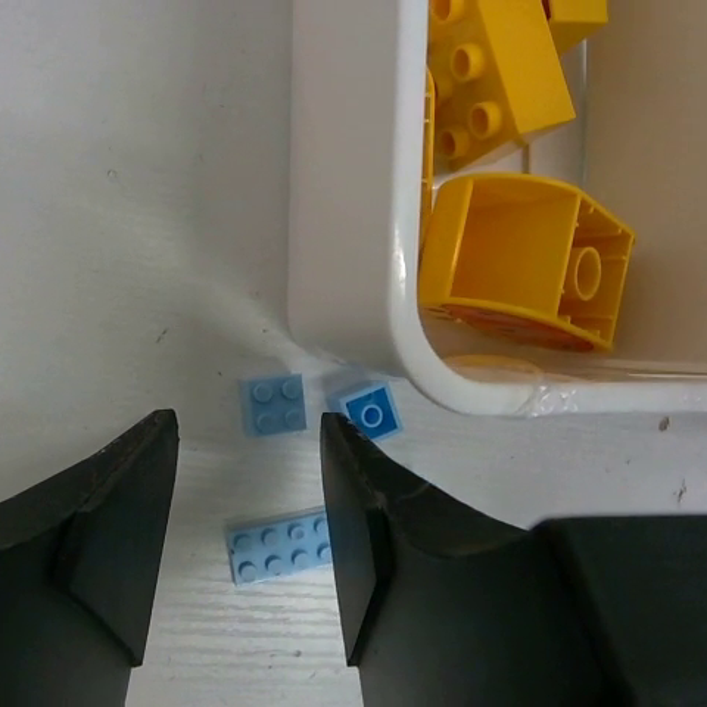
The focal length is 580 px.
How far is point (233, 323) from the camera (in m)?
0.163
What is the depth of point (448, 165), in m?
0.173
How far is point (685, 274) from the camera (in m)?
0.151
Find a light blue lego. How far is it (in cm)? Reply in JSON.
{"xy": [283, 545], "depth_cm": 16.6}
